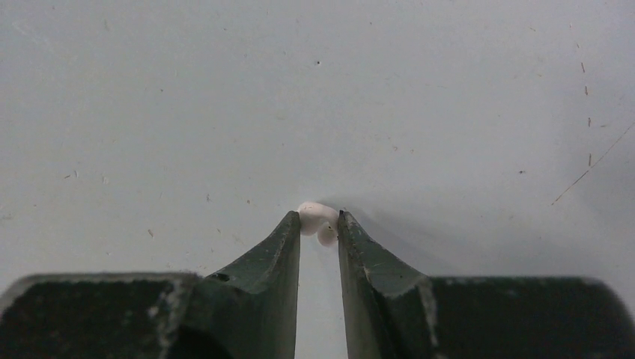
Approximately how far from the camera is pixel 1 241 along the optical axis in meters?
0.161

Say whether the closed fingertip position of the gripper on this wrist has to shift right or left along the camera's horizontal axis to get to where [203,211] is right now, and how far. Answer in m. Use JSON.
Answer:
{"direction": "left", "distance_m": 0.058}

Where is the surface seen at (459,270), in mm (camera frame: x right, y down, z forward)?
(76, 49, 175)

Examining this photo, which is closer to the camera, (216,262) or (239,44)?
(239,44)

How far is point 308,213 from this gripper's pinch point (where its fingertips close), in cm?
1.1

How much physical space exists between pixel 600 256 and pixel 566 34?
4.73 inches

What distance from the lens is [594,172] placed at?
6.42 inches

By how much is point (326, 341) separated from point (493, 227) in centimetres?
11.2

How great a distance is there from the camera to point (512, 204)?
16.6 centimetres

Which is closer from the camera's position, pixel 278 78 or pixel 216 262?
pixel 278 78

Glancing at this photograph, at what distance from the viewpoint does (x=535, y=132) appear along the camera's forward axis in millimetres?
157

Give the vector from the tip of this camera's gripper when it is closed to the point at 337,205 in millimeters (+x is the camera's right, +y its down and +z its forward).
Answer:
(9, -5, 13)

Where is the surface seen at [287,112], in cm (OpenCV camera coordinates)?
(-1.5, -3.2, 15.0)

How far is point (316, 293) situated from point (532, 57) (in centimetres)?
15.8

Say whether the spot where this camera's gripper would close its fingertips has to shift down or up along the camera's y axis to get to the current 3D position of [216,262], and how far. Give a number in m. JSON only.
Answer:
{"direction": "down", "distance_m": 0.026}

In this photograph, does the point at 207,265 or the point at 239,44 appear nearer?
the point at 239,44

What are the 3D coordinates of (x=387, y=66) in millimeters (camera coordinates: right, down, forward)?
(31, -52, 146)

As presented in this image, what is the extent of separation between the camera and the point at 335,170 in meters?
0.158

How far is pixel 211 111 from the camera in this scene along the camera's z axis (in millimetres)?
148

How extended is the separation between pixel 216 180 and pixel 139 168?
37mm

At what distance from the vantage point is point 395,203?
163 mm

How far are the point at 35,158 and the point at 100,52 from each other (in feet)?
0.200

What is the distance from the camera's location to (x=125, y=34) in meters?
0.139

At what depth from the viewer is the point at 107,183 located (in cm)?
15.5

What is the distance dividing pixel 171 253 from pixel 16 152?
0.085m
